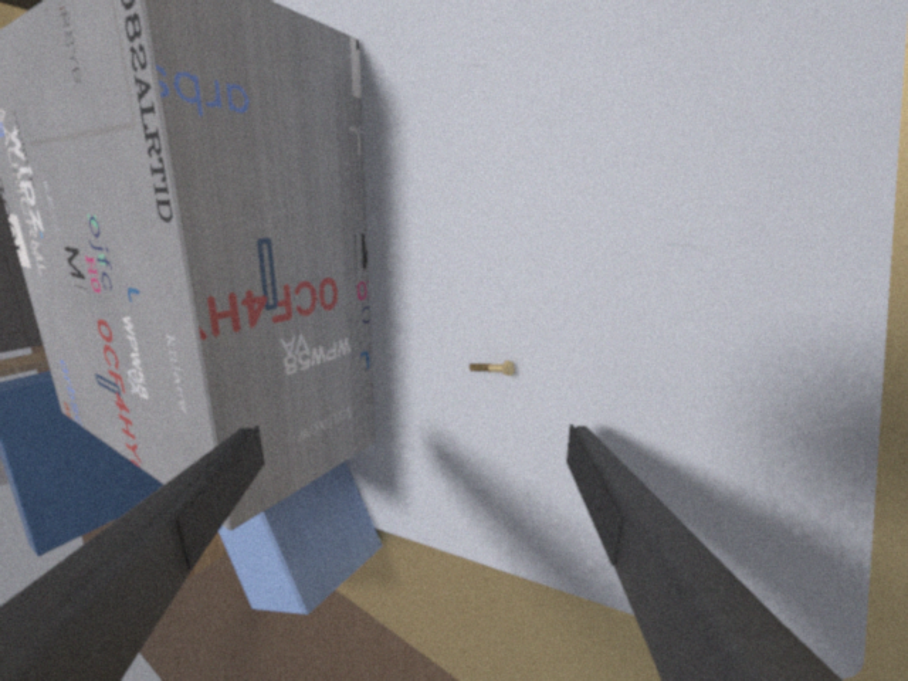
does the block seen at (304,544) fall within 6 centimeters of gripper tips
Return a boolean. false
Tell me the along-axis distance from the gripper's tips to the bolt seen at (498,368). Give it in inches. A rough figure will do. 1 inch along the approach axis.
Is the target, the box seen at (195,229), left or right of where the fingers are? It's left for the box seen at (195,229).
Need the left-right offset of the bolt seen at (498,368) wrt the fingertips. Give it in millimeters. Just about 26 millimeters right.
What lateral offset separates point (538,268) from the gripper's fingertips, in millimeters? About 37 millimeters right, I think.
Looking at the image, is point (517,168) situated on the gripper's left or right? I'm going with right.
